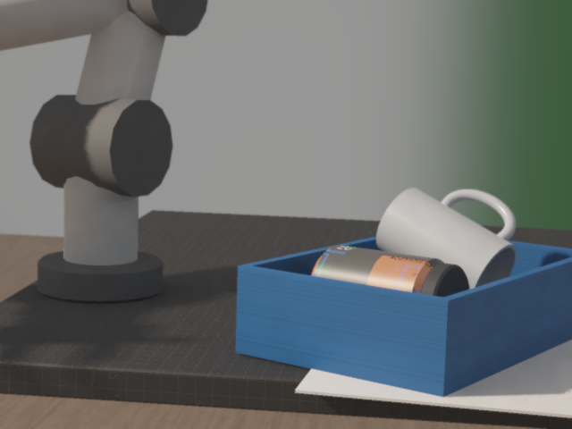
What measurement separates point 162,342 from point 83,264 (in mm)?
203

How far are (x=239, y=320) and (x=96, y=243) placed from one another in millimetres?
260

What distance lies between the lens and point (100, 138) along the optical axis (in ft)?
3.991

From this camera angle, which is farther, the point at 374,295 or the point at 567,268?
the point at 567,268

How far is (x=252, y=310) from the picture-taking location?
1044 mm

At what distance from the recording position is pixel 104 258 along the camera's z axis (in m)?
1.258

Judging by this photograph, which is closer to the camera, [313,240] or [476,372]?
[476,372]

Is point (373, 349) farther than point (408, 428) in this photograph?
No

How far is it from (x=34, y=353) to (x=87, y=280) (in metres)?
0.197

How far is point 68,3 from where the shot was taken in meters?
1.215

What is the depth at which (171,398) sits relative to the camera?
100.2 centimetres

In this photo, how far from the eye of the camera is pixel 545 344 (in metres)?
1.095

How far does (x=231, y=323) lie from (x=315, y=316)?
0.187 meters

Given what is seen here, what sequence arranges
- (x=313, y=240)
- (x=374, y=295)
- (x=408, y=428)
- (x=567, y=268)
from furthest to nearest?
(x=408, y=428), (x=313, y=240), (x=567, y=268), (x=374, y=295)

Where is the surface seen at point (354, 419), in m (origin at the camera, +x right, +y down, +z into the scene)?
(0.178, 0.533, 3.228)

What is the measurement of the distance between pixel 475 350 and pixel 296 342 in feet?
0.480

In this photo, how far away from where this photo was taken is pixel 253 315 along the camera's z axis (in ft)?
3.423

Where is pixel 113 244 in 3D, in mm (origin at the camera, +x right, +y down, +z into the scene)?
(-175, 30, 1260)

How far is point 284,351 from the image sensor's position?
102.8 centimetres

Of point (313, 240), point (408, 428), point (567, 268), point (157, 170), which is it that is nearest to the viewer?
point (567, 268)

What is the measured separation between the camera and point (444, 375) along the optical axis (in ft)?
3.091

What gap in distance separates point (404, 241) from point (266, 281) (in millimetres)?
150

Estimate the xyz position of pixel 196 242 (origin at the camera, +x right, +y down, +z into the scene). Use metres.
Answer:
(-0.118, 0.037, 1.627)
